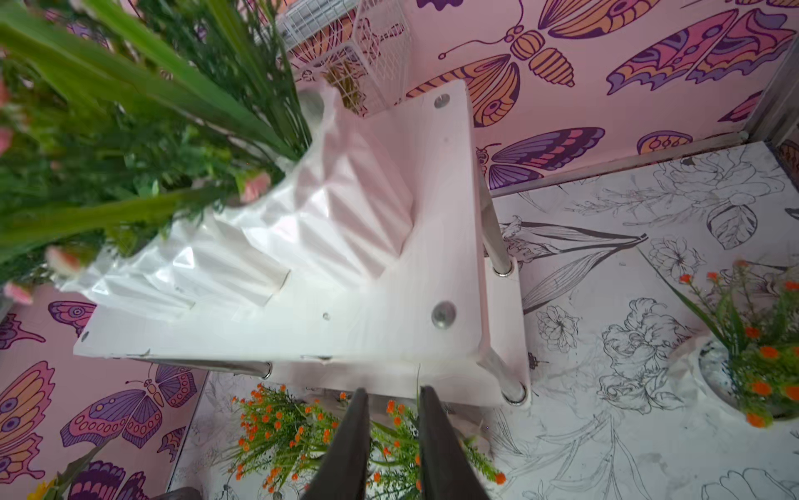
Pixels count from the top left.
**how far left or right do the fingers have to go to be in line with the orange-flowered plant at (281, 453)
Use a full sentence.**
With respect to the gripper tips, the lateral displacement of the orange-flowered plant at (281, 453) is 14.7 cm to the left.

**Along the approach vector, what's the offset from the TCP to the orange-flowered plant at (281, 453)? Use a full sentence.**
The forward distance from the fingertips along the approach axis to the orange-flowered plant at (281, 453) is 15.3 cm.

